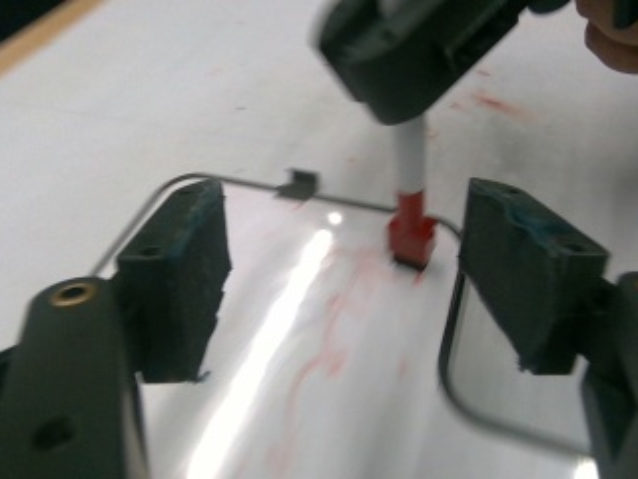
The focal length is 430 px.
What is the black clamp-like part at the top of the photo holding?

It is holding a white stick-shaped object with a red end, which looks like a marker.

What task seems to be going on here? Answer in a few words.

Drawing or wiping on a whiteboard

Camera-to-point at <56, 244> range? (in cm)

Around 22.4 cm

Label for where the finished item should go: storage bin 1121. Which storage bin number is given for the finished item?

The finished item should go in storage bin 1121.

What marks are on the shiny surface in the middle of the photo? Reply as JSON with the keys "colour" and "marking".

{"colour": "red", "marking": "faint streaks and smudges"}

Distance of the whiteboard at <300, 330> from the lens? (in cm)

Around 17.0 cm

The point at <262, 412> or the point at <367, 220>: which one is nearer the camera?

The point at <262, 412>

